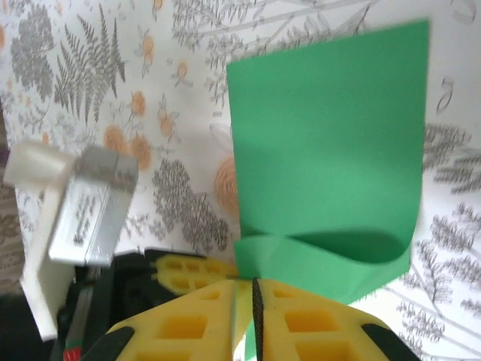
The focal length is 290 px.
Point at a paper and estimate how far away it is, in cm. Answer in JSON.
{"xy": [331, 135], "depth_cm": 13.8}
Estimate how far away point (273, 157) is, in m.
0.160
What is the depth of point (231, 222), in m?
0.189
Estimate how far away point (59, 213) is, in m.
0.111
